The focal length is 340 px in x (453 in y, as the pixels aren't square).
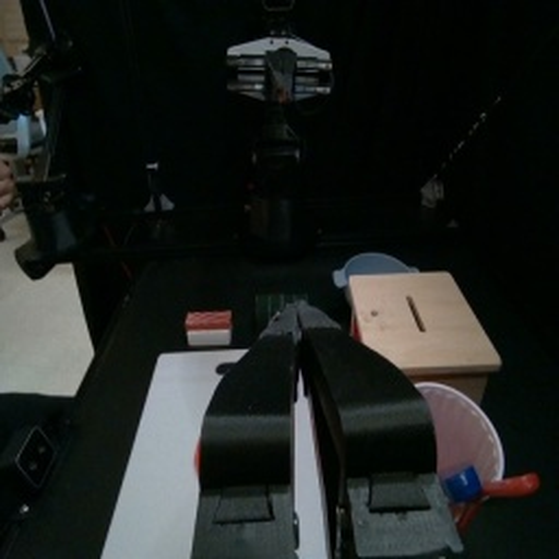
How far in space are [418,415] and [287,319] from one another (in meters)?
0.056

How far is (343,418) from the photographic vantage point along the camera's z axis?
2.93 inches

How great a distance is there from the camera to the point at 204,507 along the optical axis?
0.228 feet

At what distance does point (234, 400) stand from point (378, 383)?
34 millimetres

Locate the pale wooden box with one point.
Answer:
(426, 322)

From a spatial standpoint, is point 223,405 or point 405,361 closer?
point 223,405

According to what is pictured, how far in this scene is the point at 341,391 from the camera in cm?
8.1

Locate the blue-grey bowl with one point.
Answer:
(374, 265)

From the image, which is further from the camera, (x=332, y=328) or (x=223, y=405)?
(x=332, y=328)

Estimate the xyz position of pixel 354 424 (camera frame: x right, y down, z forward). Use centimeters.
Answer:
(1.6, 2.3, 7.3)

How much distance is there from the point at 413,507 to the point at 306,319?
0.060 meters

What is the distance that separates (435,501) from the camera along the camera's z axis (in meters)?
0.069

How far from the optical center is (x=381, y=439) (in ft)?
0.233

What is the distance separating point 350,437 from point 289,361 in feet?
0.088

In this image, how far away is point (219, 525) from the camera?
6.7 centimetres

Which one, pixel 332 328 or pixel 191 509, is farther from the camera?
pixel 191 509

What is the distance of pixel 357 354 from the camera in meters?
0.094

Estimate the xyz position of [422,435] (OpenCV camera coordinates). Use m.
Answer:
(0.030, 0.025, 0.071)

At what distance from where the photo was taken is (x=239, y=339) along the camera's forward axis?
0.554 meters
